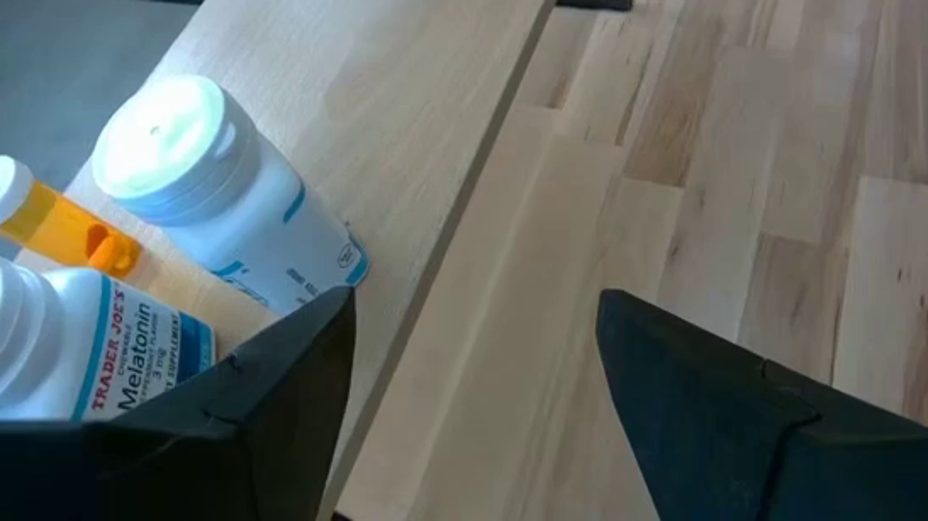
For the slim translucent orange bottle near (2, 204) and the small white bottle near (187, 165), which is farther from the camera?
slim translucent orange bottle
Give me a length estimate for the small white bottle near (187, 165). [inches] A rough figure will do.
3
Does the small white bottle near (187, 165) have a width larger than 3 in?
no
